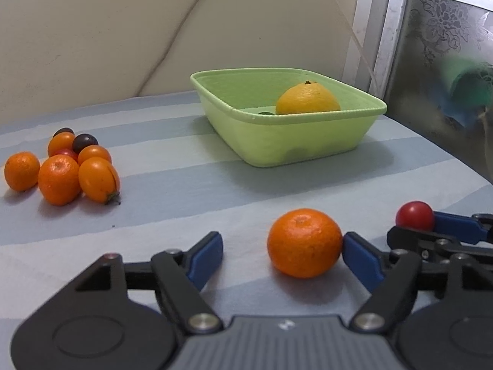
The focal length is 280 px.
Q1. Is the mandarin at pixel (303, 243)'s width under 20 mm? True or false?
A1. False

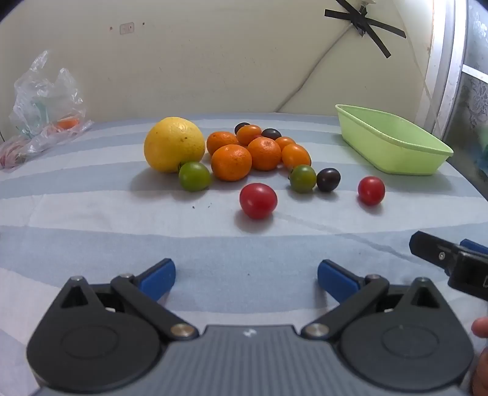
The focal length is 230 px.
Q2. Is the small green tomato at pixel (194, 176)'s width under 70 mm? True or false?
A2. True

